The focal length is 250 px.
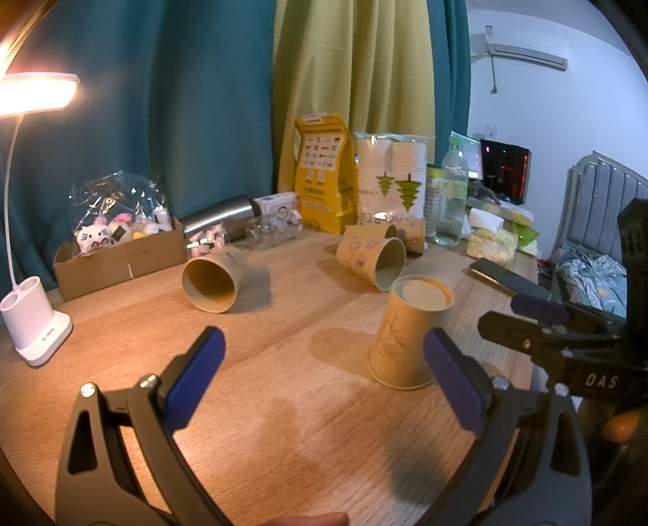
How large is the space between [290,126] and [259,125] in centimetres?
6.9

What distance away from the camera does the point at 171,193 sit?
0.41 metres

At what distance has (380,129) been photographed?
2.395 ft

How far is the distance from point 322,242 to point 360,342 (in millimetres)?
290

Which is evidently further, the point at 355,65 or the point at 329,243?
the point at 355,65

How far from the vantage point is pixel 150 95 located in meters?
0.32

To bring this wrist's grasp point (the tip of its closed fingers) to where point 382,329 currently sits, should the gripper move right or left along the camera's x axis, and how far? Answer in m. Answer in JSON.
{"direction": "right", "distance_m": 0.050}

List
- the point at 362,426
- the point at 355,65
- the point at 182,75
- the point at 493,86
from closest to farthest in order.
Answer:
1. the point at 362,426
2. the point at 182,75
3. the point at 355,65
4. the point at 493,86

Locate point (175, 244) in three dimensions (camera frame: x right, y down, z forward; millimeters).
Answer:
(-253, -32, 375)

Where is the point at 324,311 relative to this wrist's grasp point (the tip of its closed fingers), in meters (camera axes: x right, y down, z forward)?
(0.003, 0.024, 0.167)

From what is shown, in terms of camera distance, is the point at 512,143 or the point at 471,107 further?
the point at 471,107

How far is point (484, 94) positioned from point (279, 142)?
7.037ft

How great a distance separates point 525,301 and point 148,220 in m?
0.55

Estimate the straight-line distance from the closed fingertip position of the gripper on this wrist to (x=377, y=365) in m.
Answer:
0.10

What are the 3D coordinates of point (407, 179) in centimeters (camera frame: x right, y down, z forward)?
(16.4, -16.2, 44.4)

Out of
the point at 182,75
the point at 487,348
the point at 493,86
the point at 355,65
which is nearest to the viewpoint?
the point at 487,348

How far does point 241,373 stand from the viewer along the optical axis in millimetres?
203

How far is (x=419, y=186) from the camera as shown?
44.8cm

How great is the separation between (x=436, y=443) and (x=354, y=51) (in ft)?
2.84

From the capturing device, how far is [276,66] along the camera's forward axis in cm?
45.2

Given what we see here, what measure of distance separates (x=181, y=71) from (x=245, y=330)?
0.47 m

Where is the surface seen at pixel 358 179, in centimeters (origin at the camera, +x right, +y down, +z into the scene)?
(7.5, -17.6, 49.9)

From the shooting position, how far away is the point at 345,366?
21.8 cm

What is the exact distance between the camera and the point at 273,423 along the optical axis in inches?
6.25

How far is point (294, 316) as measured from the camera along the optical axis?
287 mm

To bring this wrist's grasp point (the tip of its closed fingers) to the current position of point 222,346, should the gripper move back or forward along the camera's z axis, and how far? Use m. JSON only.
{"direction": "back", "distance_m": 0.024}

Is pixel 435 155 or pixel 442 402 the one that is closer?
pixel 442 402
